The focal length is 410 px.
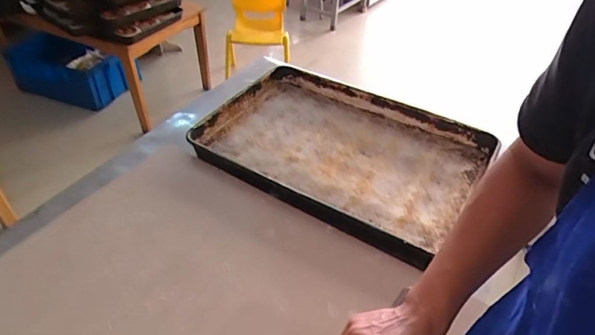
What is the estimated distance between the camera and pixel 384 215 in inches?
31.64

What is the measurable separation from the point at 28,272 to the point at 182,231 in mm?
252

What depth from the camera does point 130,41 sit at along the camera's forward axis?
6.843 ft

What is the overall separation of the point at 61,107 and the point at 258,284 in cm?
242.8

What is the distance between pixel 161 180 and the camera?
84.9cm

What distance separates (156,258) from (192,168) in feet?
0.76

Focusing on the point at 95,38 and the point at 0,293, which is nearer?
the point at 0,293

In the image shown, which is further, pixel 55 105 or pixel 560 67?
pixel 55 105

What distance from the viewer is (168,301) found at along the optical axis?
0.65 meters

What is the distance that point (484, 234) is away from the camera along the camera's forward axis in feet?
1.59

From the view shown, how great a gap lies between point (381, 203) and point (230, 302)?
13.97 inches

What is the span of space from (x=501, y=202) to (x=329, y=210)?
34.3cm

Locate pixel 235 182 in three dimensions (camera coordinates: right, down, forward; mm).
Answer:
(-126, 30, 840)

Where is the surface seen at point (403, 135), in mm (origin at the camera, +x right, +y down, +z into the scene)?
(258, -77, 995)

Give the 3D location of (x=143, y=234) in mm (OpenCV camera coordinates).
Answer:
(-277, 121, 741)

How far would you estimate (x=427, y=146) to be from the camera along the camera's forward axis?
3.164ft

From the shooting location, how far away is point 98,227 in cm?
74.5

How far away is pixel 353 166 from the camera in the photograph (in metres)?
0.91

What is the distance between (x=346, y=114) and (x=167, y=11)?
57.40 inches

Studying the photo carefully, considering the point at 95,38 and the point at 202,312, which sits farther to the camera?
the point at 95,38

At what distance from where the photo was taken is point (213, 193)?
2.655 ft

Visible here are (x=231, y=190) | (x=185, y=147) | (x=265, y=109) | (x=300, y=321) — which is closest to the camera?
(x=300, y=321)

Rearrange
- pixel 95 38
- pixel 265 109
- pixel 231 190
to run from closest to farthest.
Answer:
1. pixel 231 190
2. pixel 265 109
3. pixel 95 38
